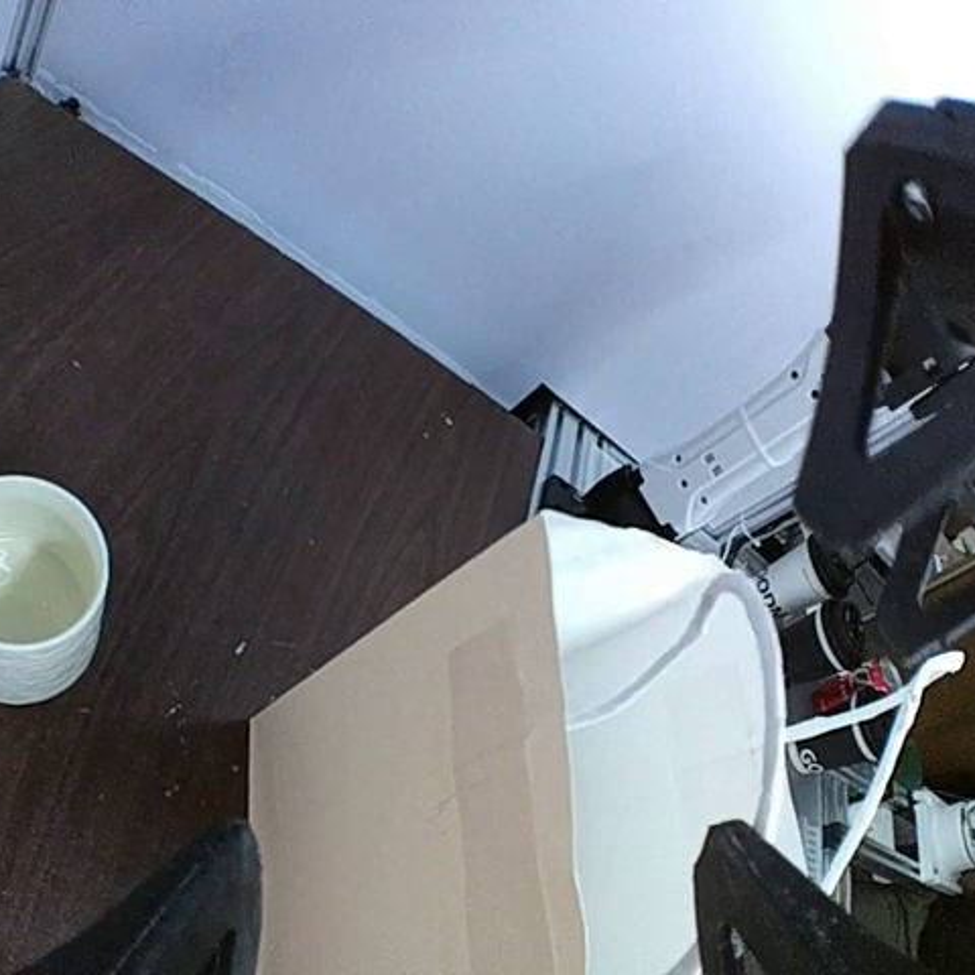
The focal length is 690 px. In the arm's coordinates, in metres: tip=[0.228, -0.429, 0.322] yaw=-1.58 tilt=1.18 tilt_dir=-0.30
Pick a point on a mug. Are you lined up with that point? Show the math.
Mug: at (19, 569)
Spot straight below the gripper: (152, 902)
Error right in the picture ~ -0.119 m
Error up in the picture ~ 0.157 m
Picture right, in the arm's axes = (cos(yaw), sin(yaw)) = (cos(-1.58), sin(-1.58)) = (-0.009, -1.000)
Picture up, in the arm's axes = (-sin(yaw), cos(yaw)) = (1.000, -0.009)
Move = error right * picture right + error up * picture up = -0.119 * (-0.009, -1.000) + 0.157 * (1.000, -0.009) = (0.158, 0.118) m
New position = tip + move = (0.228, -0.429) + (0.158, 0.118) = (0.386, -0.311) m
Length of the move = sqrt(0.158**2 + 0.118**2) = 0.197 m
Lined up (within 0.02 m)? 0.197 >= 0.02, so no
